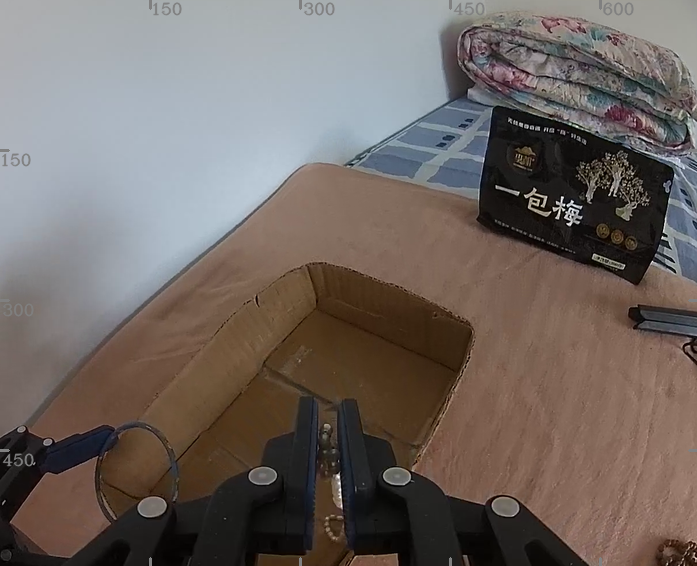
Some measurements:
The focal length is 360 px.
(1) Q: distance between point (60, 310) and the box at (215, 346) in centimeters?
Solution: approx. 23.1cm
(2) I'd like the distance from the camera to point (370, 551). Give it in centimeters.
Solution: approx. 6.1cm
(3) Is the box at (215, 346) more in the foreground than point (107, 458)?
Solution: no
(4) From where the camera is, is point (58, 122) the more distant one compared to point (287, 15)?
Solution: no
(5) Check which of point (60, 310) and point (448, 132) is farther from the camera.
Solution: point (448, 132)
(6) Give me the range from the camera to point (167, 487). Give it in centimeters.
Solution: approx. 22.2cm
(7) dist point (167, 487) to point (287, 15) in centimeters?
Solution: approx. 60.9cm
